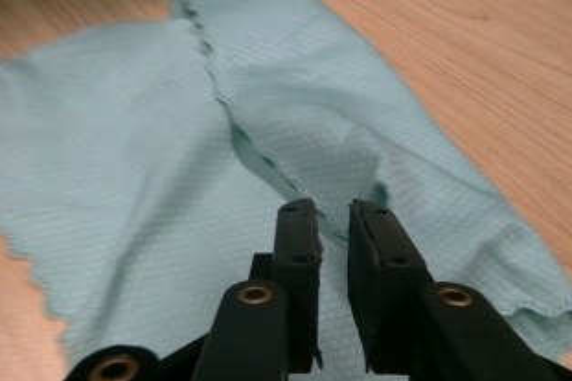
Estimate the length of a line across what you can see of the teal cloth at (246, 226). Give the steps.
True size ≈ 15.8 cm
Edge pixels: (71, 354), (418, 103)
Size in pixels = √((418 − 71)² + (354 − 103)²) = 428 px
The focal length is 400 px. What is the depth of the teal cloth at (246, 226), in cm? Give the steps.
Distance from the camera = focal length × true size ÷ size in pixels = 400 × 15.8 ÷ 428 = 14.8 cm
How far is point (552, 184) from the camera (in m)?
0.165
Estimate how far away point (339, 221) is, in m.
0.137
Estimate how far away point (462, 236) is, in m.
0.133
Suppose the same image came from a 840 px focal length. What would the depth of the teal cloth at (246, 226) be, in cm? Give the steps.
Distance from the camera = focal length × true size ÷ size in pixels = 840 × 15.8 ÷ 428 = 31.0 cm
